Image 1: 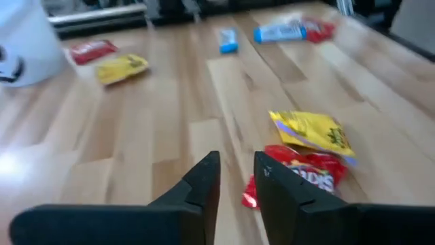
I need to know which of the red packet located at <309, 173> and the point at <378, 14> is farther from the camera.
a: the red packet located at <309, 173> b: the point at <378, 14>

b

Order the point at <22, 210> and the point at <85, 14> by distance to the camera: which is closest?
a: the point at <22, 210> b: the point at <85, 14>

a

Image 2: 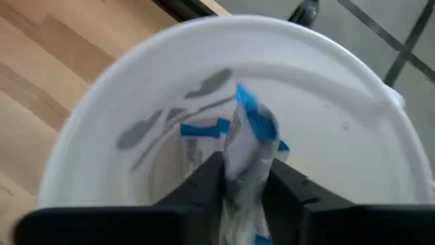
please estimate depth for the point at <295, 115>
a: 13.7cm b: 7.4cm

a

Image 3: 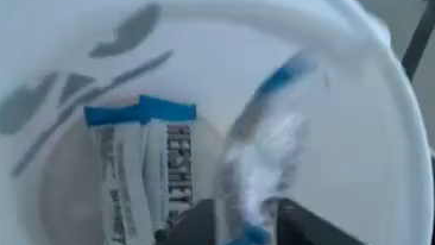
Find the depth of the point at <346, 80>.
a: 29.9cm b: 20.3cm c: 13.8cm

c

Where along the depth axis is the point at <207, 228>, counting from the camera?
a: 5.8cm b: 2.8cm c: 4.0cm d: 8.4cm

d

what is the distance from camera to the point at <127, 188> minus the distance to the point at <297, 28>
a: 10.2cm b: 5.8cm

b

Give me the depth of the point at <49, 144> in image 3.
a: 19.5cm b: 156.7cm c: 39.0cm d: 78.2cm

a

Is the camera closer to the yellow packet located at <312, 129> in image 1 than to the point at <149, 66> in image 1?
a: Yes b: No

a

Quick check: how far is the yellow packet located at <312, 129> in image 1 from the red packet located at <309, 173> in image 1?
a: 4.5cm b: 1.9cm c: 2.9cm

a

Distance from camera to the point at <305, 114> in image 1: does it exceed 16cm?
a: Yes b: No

a

